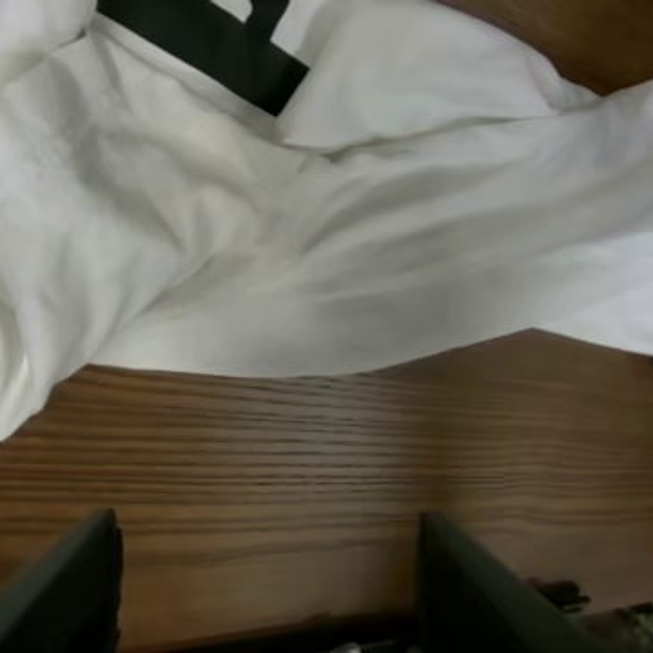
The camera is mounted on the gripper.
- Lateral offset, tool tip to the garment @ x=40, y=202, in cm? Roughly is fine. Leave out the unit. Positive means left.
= +6
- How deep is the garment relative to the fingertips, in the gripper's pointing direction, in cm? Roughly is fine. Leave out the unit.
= 9
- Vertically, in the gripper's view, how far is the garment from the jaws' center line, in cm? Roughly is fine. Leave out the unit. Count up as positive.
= +3
